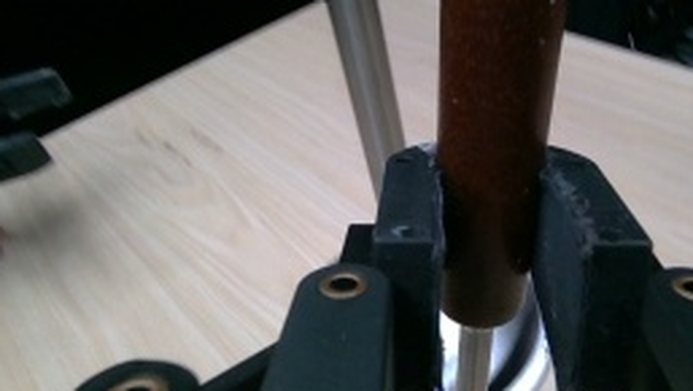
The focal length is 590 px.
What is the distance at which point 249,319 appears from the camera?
367mm

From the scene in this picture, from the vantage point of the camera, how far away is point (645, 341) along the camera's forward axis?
70 millimetres

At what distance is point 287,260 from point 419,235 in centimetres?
32.5

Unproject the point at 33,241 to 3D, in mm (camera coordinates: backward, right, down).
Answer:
(-469, -228, 32)

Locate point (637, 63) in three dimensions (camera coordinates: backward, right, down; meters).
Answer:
(-0.469, 0.251, -0.113)

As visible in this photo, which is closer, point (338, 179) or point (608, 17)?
point (338, 179)

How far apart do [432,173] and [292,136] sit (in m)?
0.410

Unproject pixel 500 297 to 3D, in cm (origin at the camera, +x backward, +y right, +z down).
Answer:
(-10.2, 2.7, 1.8)

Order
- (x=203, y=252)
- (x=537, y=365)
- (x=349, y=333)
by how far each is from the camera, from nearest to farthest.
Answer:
(x=349, y=333)
(x=537, y=365)
(x=203, y=252)

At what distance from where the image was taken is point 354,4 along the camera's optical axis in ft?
0.671

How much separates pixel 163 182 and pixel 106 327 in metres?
0.136

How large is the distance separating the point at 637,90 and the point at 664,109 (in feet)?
0.108

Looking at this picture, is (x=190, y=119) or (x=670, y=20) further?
(x=670, y=20)

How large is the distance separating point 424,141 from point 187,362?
0.226 meters

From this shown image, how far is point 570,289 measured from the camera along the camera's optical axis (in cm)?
7.7

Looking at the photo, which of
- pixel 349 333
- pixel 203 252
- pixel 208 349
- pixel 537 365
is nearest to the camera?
pixel 349 333

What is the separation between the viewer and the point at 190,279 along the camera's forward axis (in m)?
0.403

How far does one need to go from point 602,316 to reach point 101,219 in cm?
45.1

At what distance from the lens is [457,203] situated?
94mm

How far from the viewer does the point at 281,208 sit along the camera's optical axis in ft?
1.422

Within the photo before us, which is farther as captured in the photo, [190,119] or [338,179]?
[190,119]

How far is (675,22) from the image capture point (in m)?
1.565

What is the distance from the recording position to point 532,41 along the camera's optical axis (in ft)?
0.253
